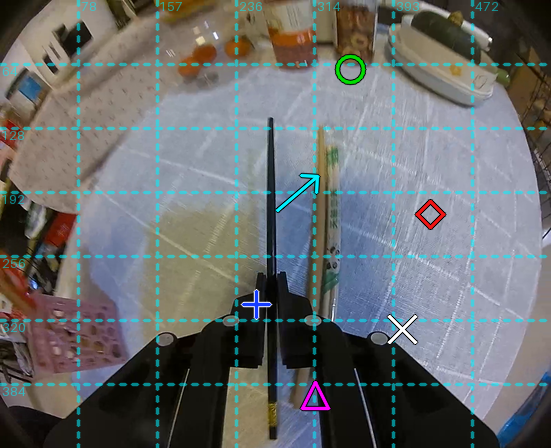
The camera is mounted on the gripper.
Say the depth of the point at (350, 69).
about 20.1 cm
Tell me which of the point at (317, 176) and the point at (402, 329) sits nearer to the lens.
the point at (402, 329)
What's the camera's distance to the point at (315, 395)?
about 12.0 cm
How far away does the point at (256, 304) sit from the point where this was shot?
about 8.4 cm
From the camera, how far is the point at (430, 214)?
about 13.9 cm
